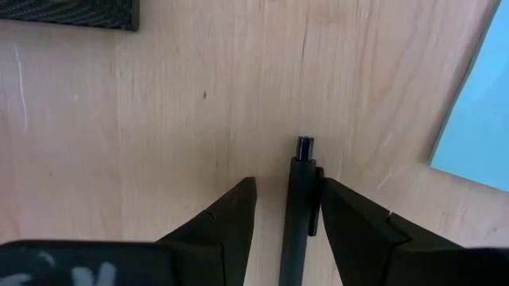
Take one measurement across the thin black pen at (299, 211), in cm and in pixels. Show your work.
Real size ~ 1.3 cm
Edges: (285, 210), (318, 213)
Apparent size = sqrt((318 - 285)**2 + (213 - 210)**2) = 33 px
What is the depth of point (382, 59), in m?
0.09
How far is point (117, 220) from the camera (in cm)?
9.9
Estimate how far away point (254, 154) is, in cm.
9.2
